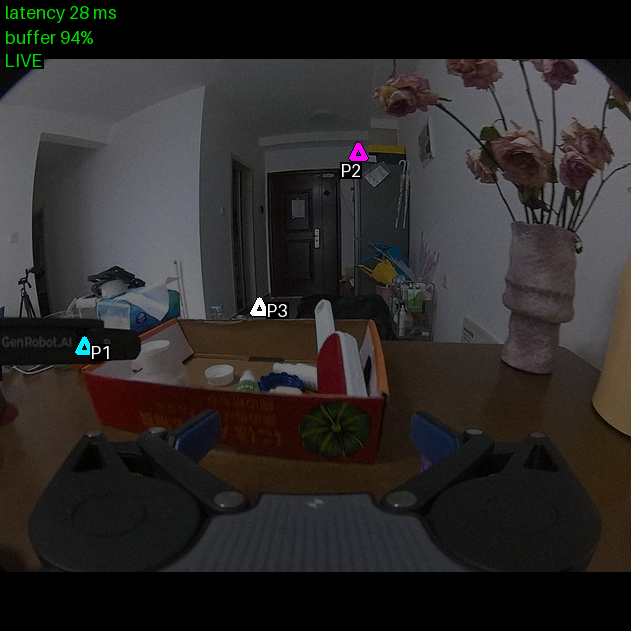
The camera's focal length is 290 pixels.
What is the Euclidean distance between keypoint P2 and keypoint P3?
~2.84 m
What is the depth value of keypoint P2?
~3.76 m
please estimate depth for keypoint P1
~0.09 m
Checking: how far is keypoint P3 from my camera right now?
~4.05 m
